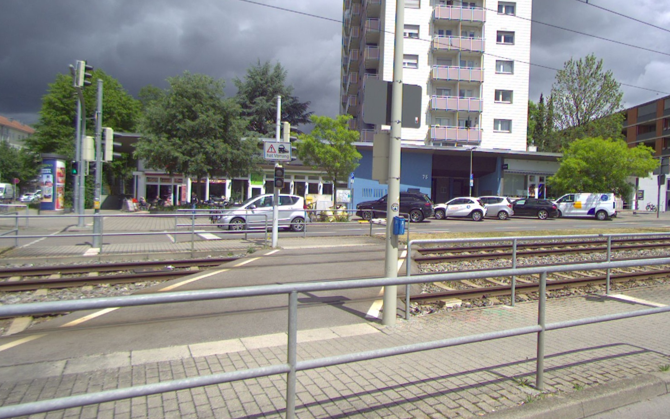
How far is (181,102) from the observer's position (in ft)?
93.8

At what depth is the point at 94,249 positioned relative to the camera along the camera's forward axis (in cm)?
1110

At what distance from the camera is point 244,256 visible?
10.3m

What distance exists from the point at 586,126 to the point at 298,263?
55.7 metres

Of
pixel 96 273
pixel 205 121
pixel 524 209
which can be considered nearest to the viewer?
pixel 96 273

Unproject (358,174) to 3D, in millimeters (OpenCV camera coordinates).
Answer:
(2059, -2984, 38670)

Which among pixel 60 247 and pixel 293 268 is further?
pixel 60 247

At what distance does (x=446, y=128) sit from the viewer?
41563mm

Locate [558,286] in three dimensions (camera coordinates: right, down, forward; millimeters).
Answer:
(4020, 1327, 7835)

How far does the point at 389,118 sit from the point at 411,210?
21.7 metres

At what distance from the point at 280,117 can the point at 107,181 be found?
25.3m

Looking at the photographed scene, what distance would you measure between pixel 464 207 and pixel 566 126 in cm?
3476

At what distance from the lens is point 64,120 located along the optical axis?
148 ft

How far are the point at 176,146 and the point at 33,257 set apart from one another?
61.5ft

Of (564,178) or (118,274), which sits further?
(564,178)

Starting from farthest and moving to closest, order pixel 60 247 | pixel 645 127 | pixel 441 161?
pixel 645 127, pixel 441 161, pixel 60 247

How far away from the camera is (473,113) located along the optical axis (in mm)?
42783

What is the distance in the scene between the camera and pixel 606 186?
3541cm

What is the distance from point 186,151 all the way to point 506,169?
27.2m

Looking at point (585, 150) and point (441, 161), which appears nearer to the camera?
point (585, 150)

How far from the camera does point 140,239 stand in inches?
528

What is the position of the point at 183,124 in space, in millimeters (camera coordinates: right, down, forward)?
(-9395, -5112, 28148)

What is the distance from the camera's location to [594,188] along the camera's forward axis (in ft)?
107
